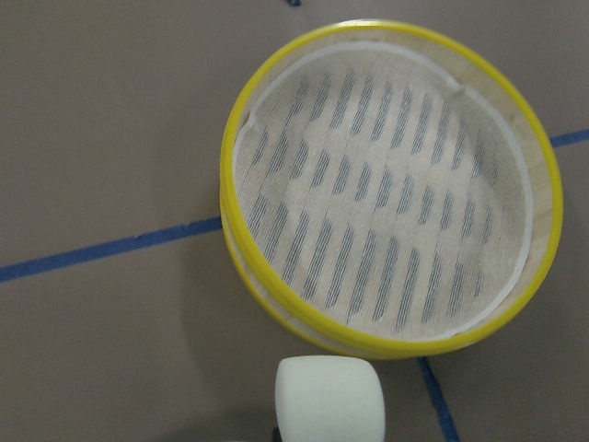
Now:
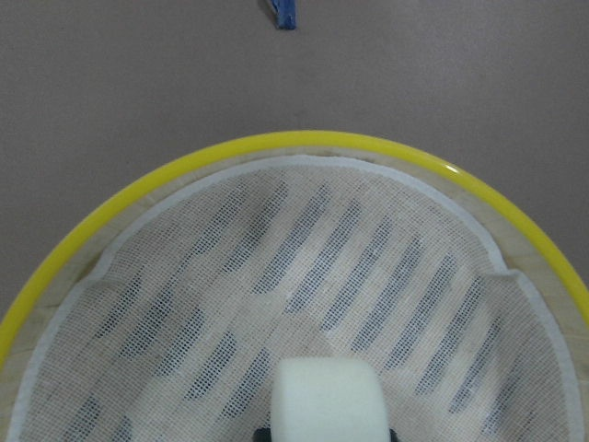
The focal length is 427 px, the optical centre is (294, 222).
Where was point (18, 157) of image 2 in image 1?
[159, 97]
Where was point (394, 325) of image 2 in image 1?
[409, 132]
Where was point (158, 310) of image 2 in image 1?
[282, 144]
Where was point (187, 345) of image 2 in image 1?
[304, 159]
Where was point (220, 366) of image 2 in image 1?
[325, 166]
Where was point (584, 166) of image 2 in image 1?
[483, 50]
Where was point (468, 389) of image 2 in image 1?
[458, 156]
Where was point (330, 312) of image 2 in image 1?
[374, 131]
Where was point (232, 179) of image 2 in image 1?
[306, 65]
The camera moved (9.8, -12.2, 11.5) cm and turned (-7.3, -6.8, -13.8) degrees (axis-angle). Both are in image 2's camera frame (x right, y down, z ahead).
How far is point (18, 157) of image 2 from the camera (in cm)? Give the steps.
In image 1: (159, 97)
Lens distortion: small
Without the rotation = (159, 97) rotated by (7.3, 6.8, 13.8) degrees = (248, 16)
Shift in x = 248 - 18 = 230 px
Pixels from centre = 248 - 294 = -46 px
Depth = (focal length * move right - pixels from centre * move ahead) / shift = (427 * 9.8 - (-46) * 11.5) / 230 = (4184.6 - (-529)) / 230 = 4713.6 / 230 = 20.5 cm
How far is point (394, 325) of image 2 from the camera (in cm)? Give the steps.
In image 1: (409, 132)
Lens distortion: small
Without the rotation = (409, 132) rotated by (7.3, 6.8, 13.8) degrees = (497, 108)
Shift in y = 108 - 325 = -217 px
Pixels from centre = 108 - 222 = -114 px
Depth = (focal length * move down - pixels from centre * move ahead) / shift = (427 * (-12.2) - (-114) * 11.5) / (-217) = (-5209.4 - (-1311)) / (-217) = -3898.4 / (-217) = 18.0 cm
